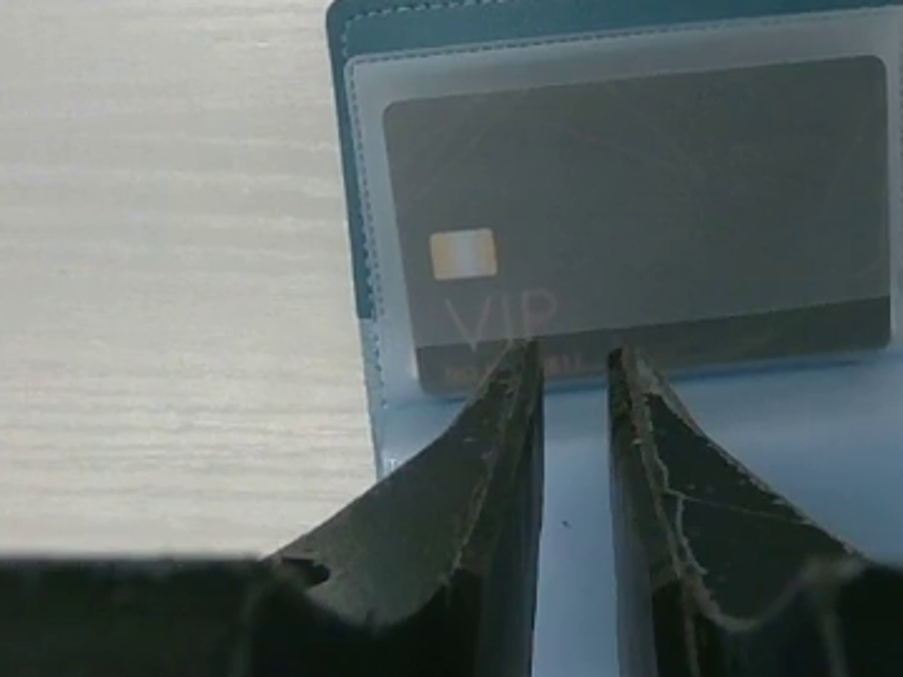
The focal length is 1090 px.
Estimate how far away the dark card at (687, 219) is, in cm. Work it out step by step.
Real span: about 8.5 cm
Endpoints: (403, 248), (889, 199)
Span in the image = sqrt((889 - 403)^2 + (248 - 199)^2) = 488 px
Distance from the camera = focal length * real span / span in the image = 1090 * 8.5 / 488 = 19.0 cm
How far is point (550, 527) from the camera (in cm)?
18.6
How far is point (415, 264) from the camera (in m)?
0.188
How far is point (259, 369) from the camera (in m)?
0.201
